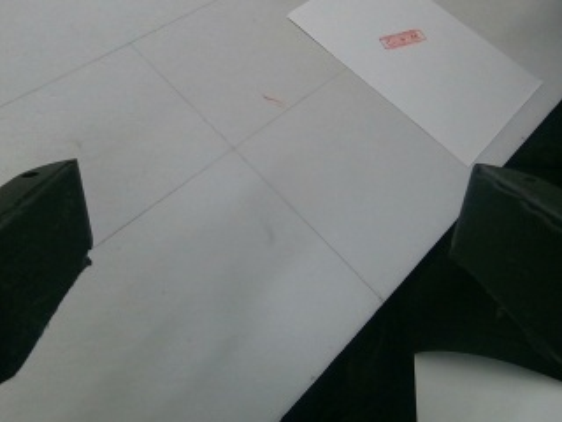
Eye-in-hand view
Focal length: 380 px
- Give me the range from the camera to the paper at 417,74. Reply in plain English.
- Close to 0.257 metres.
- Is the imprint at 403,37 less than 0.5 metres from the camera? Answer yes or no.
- Yes
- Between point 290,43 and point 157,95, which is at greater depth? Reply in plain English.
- Point 290,43 is deeper.
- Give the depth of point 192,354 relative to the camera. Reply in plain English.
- That's 0.157 metres.
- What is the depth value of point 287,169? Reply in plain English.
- 0.206 metres.
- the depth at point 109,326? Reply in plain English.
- Roughly 0.154 metres from the viewpoint.
